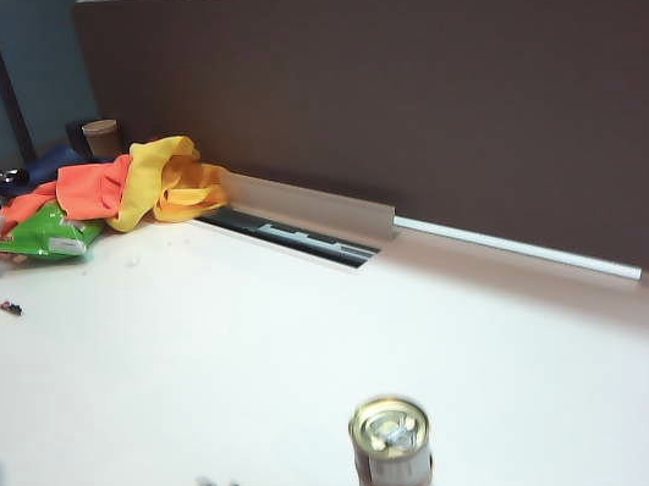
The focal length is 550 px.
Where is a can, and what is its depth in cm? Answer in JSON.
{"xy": [388, 427], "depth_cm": 37.7}
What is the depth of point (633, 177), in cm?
60.3
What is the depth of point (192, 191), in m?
0.995
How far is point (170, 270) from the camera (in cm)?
82.8
